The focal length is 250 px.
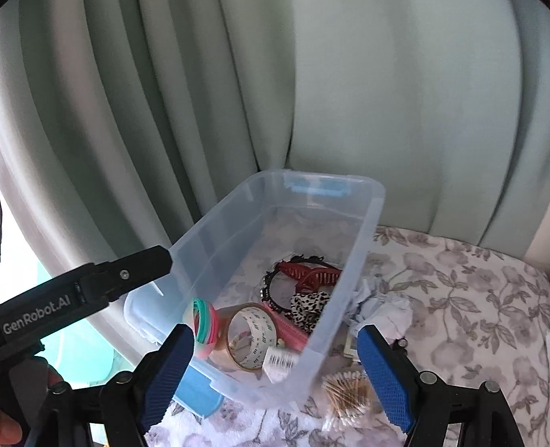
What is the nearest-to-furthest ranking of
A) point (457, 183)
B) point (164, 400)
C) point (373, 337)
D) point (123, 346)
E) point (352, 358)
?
point (164, 400) < point (373, 337) < point (352, 358) < point (457, 183) < point (123, 346)

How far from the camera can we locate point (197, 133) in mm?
365

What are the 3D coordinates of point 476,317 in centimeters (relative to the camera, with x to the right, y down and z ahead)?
(31.4, 13.1, 26.6)

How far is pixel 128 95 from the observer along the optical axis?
9.99 inches

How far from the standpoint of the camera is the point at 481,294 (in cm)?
29.3

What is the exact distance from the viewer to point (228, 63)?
353 mm

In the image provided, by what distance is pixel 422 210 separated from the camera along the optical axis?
1.290 ft

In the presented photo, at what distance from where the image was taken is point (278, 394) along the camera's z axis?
0.128 meters

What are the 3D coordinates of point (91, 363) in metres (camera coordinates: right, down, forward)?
(-0.788, 0.554, 0.706)

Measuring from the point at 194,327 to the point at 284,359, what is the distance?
0.105 metres

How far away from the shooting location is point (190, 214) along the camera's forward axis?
402 millimetres

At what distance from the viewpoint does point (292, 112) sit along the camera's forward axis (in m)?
0.387

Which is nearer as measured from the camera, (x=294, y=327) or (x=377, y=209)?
(x=377, y=209)

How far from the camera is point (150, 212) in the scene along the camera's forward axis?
0.294 meters

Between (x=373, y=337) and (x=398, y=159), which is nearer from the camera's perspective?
(x=373, y=337)

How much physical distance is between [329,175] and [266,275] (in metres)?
0.198

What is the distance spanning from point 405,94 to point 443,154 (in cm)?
11.0

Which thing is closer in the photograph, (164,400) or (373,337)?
(164,400)

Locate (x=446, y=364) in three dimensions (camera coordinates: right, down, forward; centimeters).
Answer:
(23.2, 17.7, 23.0)

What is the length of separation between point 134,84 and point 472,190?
51.2 cm

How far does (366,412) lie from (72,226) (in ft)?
1.284

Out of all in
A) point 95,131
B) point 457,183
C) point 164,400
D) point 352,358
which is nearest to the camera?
point 164,400

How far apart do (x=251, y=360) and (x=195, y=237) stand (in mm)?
163
